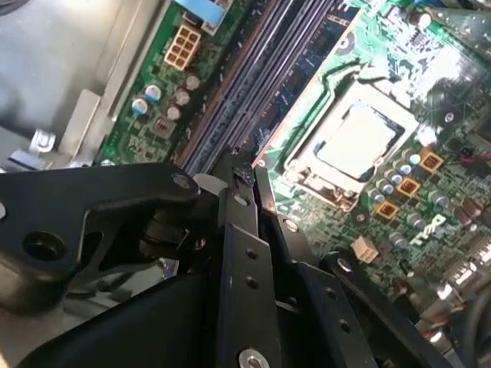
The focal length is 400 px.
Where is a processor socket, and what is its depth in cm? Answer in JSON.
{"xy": [359, 129], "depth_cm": 21.2}
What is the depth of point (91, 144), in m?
0.221
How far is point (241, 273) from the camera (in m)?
0.085
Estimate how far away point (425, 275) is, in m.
0.270
